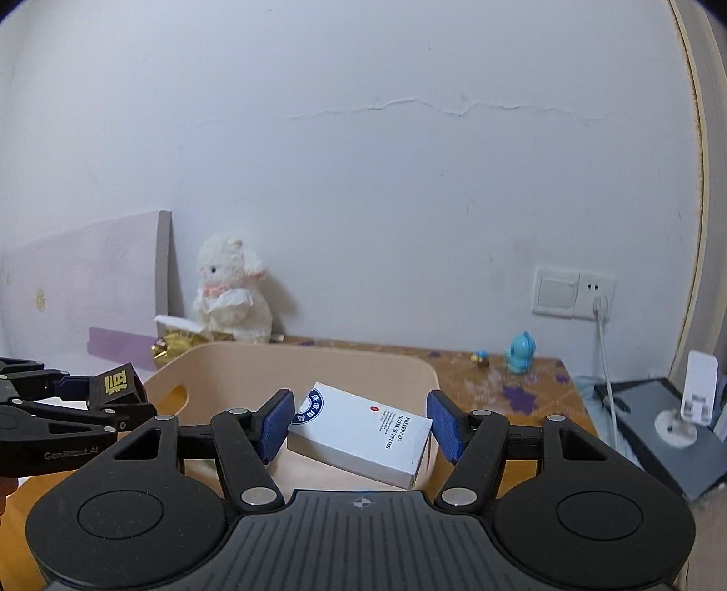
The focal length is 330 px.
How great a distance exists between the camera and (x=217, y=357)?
409mm

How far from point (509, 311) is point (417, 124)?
37.8 centimetres

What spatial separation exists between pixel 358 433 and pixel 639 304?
687mm

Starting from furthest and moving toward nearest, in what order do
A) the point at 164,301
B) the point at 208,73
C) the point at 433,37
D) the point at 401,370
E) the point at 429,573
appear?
the point at 164,301 > the point at 208,73 > the point at 433,37 > the point at 401,370 > the point at 429,573

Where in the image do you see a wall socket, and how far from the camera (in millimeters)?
(575, 293), 543 millimeters

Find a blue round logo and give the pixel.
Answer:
[313, 406]

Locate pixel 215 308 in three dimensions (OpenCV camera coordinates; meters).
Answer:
(-0.261, -0.019, 0.573)

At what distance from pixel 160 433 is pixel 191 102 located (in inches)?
31.44

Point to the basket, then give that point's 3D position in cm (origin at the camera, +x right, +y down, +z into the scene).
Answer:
(236, 359), at (-15.7, 5.1, 41.0)

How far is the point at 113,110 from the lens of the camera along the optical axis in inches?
24.73

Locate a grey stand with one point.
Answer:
[668, 418]

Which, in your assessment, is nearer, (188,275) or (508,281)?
(508,281)

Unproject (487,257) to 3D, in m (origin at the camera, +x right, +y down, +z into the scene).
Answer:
(0.226, -0.111, 0.571)

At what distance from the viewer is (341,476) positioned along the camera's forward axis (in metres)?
0.344

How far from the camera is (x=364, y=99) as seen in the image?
1.703ft

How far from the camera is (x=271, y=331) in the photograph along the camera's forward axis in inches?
26.48

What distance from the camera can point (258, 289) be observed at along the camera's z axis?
0.704 metres

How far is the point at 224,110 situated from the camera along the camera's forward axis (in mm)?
578

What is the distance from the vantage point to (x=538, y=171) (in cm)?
49.3

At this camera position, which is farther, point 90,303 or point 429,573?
point 90,303

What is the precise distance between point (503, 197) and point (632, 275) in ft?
1.009

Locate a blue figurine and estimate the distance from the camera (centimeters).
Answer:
(520, 353), 53.6 centimeters
